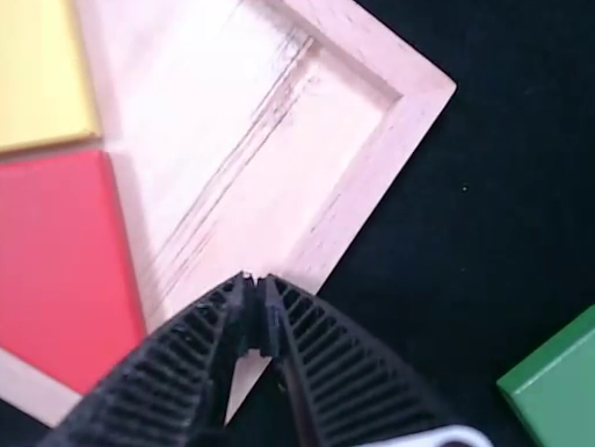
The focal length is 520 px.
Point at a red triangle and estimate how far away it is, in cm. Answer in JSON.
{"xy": [24, 250], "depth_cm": 12.2}
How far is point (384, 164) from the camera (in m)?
0.134
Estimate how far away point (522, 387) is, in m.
0.134
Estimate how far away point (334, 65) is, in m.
0.133
